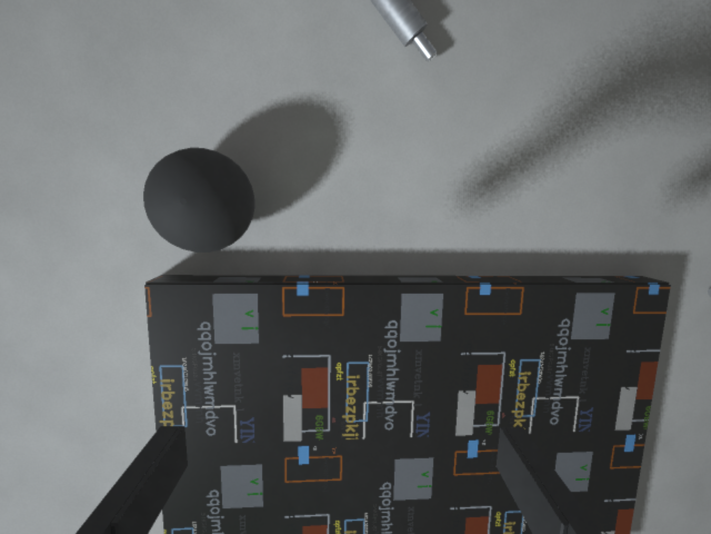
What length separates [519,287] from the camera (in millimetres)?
169

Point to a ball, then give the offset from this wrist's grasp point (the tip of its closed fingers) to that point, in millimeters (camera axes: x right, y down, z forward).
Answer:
[199, 199], offset (-50, -70, 29)

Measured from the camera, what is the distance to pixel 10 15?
149mm

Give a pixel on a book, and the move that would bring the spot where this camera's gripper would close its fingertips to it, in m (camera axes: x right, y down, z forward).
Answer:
(399,397), offset (0.023, 0.012, 0.073)

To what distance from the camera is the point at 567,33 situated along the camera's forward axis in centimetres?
16.7

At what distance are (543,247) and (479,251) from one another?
32 millimetres

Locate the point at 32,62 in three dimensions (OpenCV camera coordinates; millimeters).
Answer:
(-129, -82, 153)

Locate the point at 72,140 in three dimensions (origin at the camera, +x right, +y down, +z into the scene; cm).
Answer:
(-11.8, -5.3, 15.9)

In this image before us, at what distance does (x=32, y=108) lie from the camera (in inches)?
6.12

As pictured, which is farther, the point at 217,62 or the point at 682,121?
the point at 682,121

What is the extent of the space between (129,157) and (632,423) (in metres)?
0.26

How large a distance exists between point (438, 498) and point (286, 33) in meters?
0.22

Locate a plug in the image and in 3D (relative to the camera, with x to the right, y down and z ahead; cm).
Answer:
[406, 25], at (2.0, -9.6, 15.1)

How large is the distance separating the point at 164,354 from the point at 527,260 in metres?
0.17

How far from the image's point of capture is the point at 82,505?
0.614ft

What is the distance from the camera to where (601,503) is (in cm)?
19.3

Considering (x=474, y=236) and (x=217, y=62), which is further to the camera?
(x=474, y=236)

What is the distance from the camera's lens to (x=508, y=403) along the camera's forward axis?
0.18m

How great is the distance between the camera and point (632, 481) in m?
0.19
